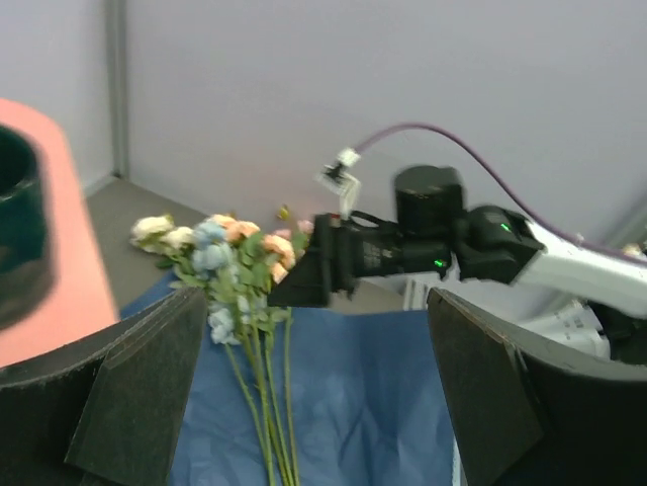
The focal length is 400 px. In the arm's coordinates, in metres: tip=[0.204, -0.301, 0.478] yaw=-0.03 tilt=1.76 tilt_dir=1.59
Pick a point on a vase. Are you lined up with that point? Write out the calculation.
Vase: at (25, 252)
Going straight down, the gripper lands: below the picture
Offset right in the picture ~ -0.140 m
Offset up in the picture ~ 0.050 m
Picture right, in the arm's axes = (cos(yaw), sin(yaw)) = (cos(-0.03), sin(-0.03)) = (1.000, -0.030)
Picture up, in the arm's axes = (-sin(yaw), cos(yaw)) = (0.030, 1.000)
Move = offset right * picture right + offset up * picture up = -0.140 * (1.000, -0.030) + 0.050 * (0.030, 1.000) = (-0.139, 0.054) m
New position = tip + move = (0.204, -0.301) + (-0.139, 0.054) = (0.065, -0.247) m
Distance to move = sqrt((-0.139)**2 + 0.054**2) = 0.149 m
Lined up (within 0.02 m)? 0.149 >= 0.02, so no
